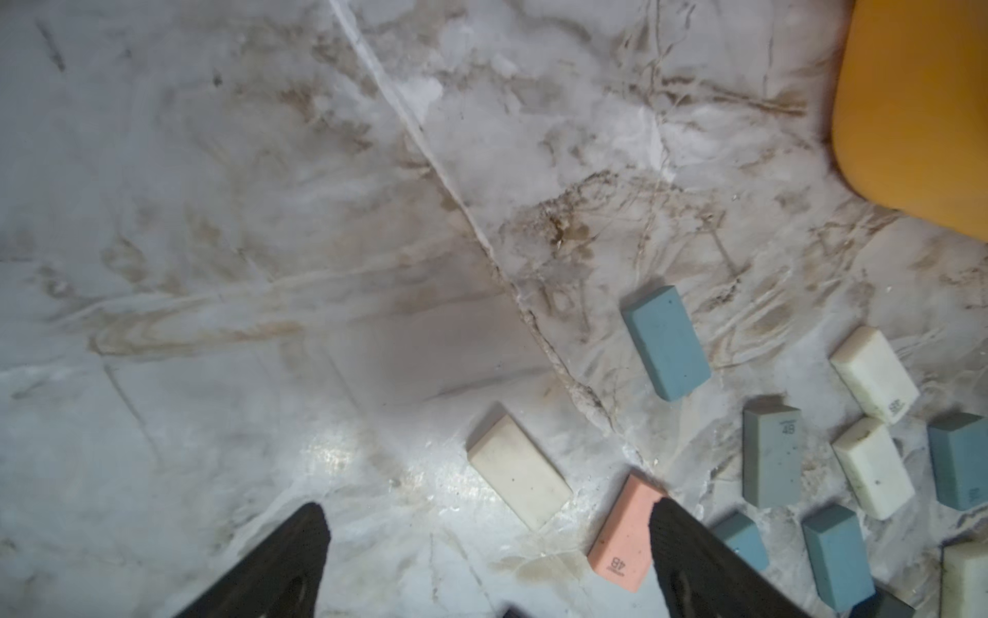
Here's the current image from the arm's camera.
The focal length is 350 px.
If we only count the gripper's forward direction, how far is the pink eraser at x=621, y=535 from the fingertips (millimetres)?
38mm
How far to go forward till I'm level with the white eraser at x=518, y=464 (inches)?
2.1in
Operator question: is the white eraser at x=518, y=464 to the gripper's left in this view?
no
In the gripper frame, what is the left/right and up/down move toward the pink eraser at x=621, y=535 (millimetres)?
61mm to the right; 66mm down
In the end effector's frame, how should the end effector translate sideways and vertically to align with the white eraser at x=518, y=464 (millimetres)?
14mm to the right; 40mm down
